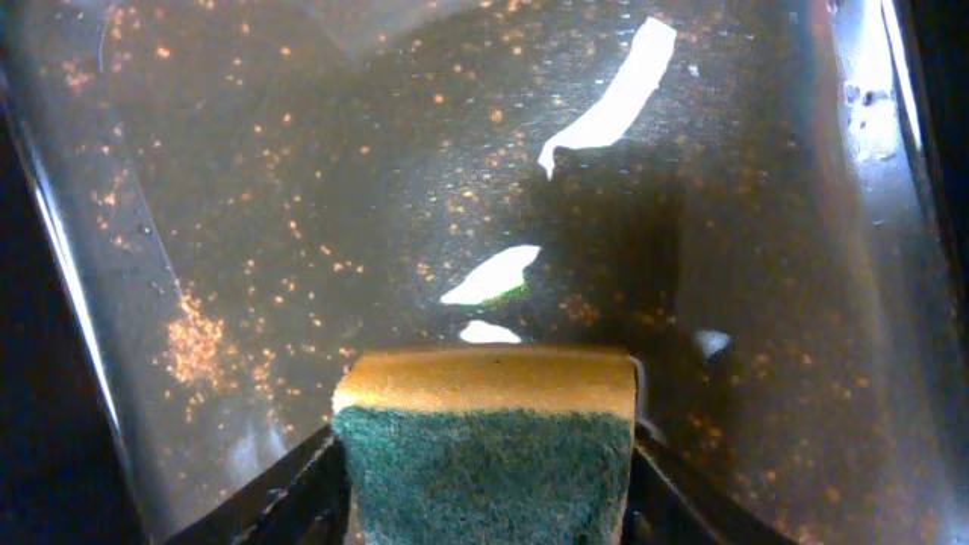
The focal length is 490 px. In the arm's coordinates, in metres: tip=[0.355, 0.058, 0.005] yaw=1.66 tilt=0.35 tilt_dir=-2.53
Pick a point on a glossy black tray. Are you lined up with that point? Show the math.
Glossy black tray: pixel (303, 197)
Where the gripper would land: (479, 450)
Offset right in the picture ≈ -0.042 m
Offset up in the picture ≈ 0.049 m
Picture right, in the arm's axes = (cos(yaw), sin(yaw)) = (cos(1.66), sin(1.66)) = (-0.089, 0.996)
Picture up, in the arm's axes = (-sin(yaw), cos(yaw)) = (-0.996, -0.089)
Move = offset right × picture right + offset up × picture up = -0.042 × (-0.089, 0.996) + 0.049 × (-0.996, -0.089) = (-0.045, -0.046) m
Goal = tip + move = (0.355, 0.058) + (-0.045, -0.046) = (0.310, 0.012) m
Length of the move = √((-0.045)² + (-0.046)²) = 0.064 m
Lined up (within 0.02 m)? 0.064 ≥ 0.02, so no
